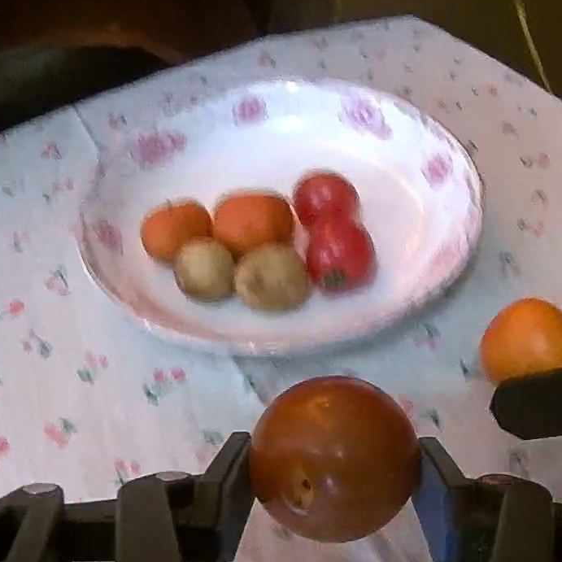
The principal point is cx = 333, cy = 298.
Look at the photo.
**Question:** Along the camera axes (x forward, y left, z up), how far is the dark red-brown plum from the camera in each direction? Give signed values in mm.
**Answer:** [129, 0, -32]

